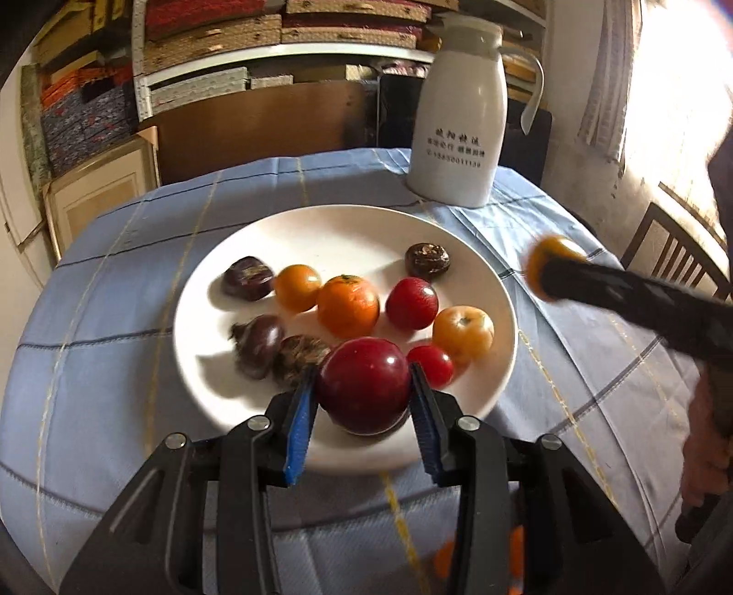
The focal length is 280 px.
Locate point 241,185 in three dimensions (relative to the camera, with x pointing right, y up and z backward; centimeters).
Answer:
(-20.4, 19.6, -41.4)

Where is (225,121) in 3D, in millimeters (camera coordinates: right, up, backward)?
(-508, 668, -798)

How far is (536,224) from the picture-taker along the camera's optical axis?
371mm

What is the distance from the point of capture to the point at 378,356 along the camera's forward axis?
0.340ft

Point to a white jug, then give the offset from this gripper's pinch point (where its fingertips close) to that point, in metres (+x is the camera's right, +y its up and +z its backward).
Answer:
[458,119], offset (0.127, 0.277, -0.171)

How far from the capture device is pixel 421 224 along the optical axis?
27.8 centimetres

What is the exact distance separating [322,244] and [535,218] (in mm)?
347

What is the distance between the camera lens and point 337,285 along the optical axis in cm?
18.7

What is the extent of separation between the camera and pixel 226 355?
0.180 meters

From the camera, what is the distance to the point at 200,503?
0.056 metres

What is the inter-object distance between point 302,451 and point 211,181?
1.672 ft

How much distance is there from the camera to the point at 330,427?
150 millimetres

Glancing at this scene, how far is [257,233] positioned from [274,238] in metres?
0.018

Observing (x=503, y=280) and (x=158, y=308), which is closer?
(x=158, y=308)

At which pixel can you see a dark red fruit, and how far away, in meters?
(364,384), 0.098 meters

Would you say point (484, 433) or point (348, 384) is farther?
point (348, 384)

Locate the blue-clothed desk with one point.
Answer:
(105, 320)

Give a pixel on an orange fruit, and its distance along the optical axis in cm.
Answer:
(348, 304), 18.2 cm

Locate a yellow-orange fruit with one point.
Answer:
(463, 332)

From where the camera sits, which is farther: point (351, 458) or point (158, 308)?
point (158, 308)

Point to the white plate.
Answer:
(330, 229)

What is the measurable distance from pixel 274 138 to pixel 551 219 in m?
0.965

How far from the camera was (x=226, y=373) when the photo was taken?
0.545ft
